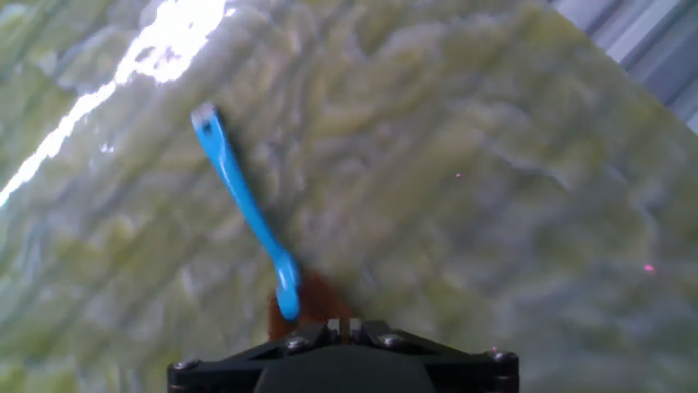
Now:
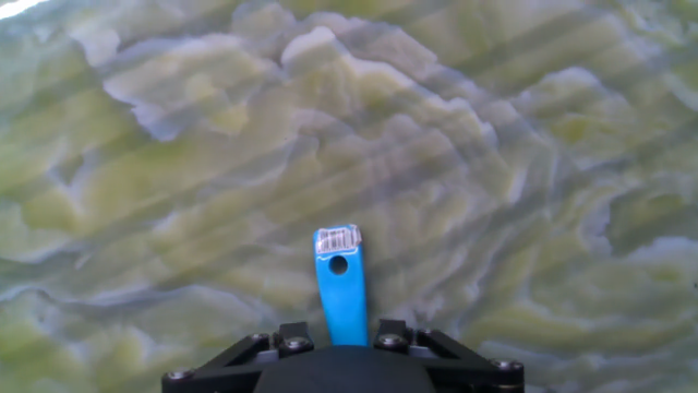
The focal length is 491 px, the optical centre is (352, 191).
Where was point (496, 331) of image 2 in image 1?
[319, 136]
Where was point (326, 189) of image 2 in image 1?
[191, 92]
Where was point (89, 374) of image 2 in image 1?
[107, 249]
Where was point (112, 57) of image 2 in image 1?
[54, 68]
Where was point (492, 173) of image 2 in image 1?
[280, 42]
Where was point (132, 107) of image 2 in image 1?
[74, 91]
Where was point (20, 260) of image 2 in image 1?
[49, 199]
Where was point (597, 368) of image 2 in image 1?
[388, 135]
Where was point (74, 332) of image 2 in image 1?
[91, 228]
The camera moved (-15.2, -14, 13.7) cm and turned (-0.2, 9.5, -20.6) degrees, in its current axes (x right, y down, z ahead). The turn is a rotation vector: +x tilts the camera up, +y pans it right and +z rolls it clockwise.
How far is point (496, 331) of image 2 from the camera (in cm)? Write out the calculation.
Match in image 1: (319, 136)
Lens distortion: small
With the camera's turn undone = (319, 136) rotated by (0.2, -9.5, 20.6) degrees = (260, 110)
Shift in x = 260 - 496 = -236 px
Pixels from centre = 260 - 352 = -92 px
Depth = (focal length * move right - pixels from centre * move ahead) / shift = (491 * (-15.2) - (-92) * 13.7) / (-236) = (-7463.2 - (-1260.4)) / (-236) = -6202.8 / (-236) = 26.3 cm
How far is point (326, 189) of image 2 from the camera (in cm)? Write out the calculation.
Match in image 1: (191, 92)
Lens distortion: small
With the camera's turn undone = (191, 92) rotated by (0.2, -9.5, 20.6) degrees = (147, 15)
Shift in x = 147 - 326 = -179 px
Pixels from centre = 147 - 352 = -205 px
Depth = (focal length * move right - pixels from centre * move ahead) / shift = (491 * (-15.2) - (-205) * 13.7) / (-179) = (-7463.2 - (-2808.5)) / (-179) = -4654.7 / (-179) = 26.0 cm
